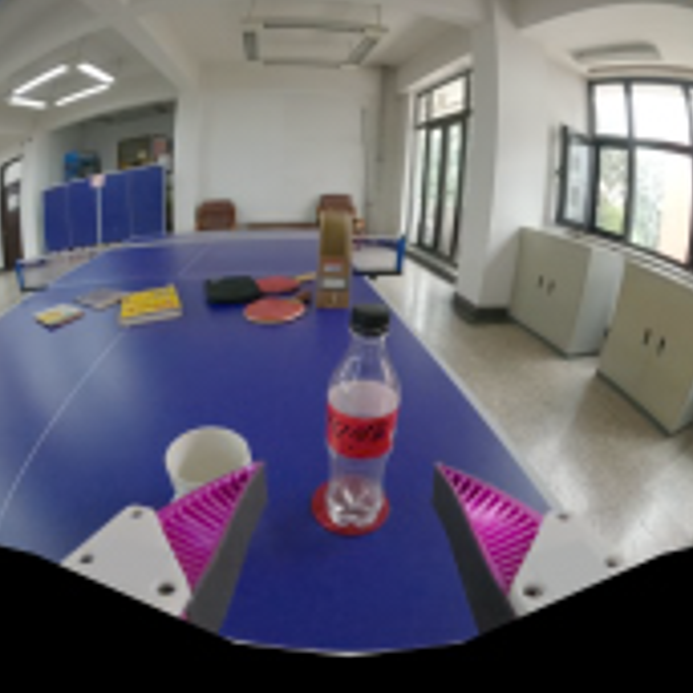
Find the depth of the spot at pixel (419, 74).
Around 4.24m.
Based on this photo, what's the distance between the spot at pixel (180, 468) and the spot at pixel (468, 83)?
Approximately 5.24m.
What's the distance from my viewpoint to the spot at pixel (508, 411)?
Around 1.92m.
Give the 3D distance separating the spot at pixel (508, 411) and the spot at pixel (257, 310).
It comes to 1.62m.
